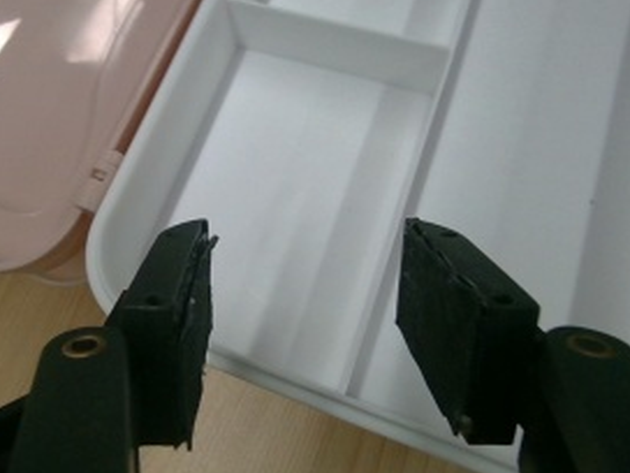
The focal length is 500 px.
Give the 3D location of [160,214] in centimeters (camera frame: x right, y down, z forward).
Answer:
(-5.7, -0.8, 18.2)

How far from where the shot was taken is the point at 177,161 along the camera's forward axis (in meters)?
0.18

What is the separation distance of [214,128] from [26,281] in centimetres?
15.2

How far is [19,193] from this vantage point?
0.18 metres

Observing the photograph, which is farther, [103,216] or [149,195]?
[149,195]

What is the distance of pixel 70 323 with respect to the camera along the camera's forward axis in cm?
25.5

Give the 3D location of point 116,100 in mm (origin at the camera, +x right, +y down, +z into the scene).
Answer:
(-79, -54, 192)

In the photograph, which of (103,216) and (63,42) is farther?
(63,42)

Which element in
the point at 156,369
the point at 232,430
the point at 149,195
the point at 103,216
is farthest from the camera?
the point at 232,430

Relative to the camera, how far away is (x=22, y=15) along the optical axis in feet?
0.69

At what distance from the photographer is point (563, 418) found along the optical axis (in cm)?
6.5

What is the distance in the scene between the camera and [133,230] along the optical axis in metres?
0.16

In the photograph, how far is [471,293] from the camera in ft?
0.26

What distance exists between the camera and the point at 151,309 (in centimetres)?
7.0

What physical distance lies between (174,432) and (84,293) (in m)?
0.21

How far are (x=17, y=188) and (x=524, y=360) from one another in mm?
183

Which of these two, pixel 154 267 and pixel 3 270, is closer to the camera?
pixel 154 267

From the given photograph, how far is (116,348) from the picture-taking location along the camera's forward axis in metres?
0.06

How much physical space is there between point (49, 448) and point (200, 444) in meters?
0.21

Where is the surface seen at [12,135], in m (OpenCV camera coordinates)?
(-0.124, -0.041, 0.192)

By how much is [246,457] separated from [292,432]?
2.5 centimetres

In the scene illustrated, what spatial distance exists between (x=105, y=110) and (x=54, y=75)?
1.31 inches

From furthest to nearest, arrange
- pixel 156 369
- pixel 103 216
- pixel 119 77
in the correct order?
pixel 119 77
pixel 103 216
pixel 156 369
